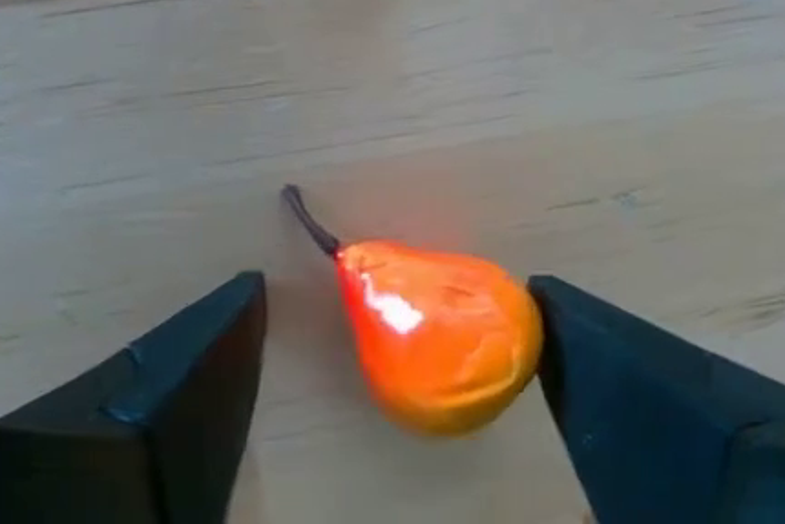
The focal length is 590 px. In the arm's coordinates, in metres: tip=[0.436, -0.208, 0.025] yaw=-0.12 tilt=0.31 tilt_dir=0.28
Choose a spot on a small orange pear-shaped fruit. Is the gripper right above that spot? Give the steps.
Small orange pear-shaped fruit: at (444, 340)
Spot straight below the gripper: (392, 302)
Offset right in the picture: about 0.001 m
Offset up in the picture: about 0.003 m
Picture right, in the arm's axes = (cos(yaw), sin(yaw)) = (cos(-0.12), sin(-0.12)) = (0.993, -0.120)
Picture up, in the arm's axes = (-sin(yaw), cos(yaw)) = (0.120, 0.993)
Move = offset right * picture right + offset up * picture up = 0.001 * (0.993, -0.120) + 0.003 * (0.120, 0.993) = (0.001, 0.003) m
New position = tip + move = (0.436, -0.208) + (0.001, 0.003) = (0.437, -0.205) m
Distance to move = sqrt(0.001^2 + 0.003^2) = 0.003 m
Lined up (within 0.02 m)? 0.003 < 0.02, so yes
